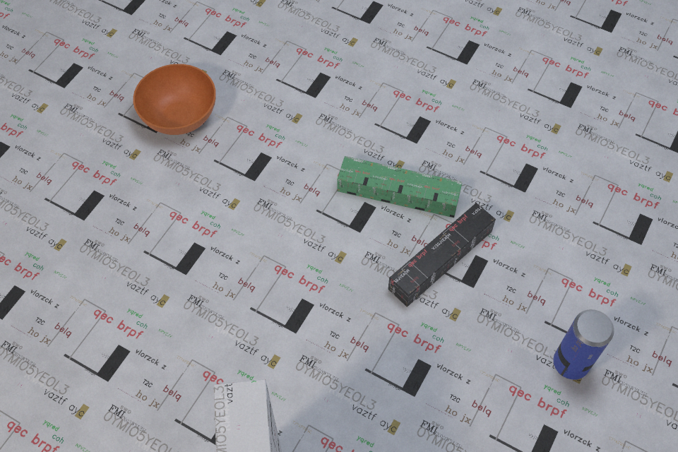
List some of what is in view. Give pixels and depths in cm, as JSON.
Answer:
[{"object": "box", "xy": [399, 186], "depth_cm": 135.0}, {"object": "bowl", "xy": [174, 99], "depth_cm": 148.0}]

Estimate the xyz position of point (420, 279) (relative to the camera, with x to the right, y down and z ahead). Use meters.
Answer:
(0.120, 0.079, 1.266)

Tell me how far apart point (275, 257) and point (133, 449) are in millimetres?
351

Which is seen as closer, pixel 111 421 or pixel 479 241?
pixel 111 421

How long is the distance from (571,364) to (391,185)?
15.24 inches

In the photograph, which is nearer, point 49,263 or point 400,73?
point 49,263

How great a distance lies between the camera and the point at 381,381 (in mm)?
1231

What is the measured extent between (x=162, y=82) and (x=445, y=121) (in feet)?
1.60

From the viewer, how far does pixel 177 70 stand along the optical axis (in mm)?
1464

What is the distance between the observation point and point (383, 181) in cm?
135.5

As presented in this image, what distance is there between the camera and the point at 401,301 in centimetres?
129.2

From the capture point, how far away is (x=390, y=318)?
1280 millimetres

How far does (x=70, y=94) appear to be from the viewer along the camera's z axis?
58.73 inches

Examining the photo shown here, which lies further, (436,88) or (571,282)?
(436,88)

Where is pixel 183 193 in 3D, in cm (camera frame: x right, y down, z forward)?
(-25.1, -5.3, 139.1)

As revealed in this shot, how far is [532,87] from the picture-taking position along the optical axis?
1497mm

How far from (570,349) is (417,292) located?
237 mm

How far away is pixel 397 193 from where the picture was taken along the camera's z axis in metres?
1.35
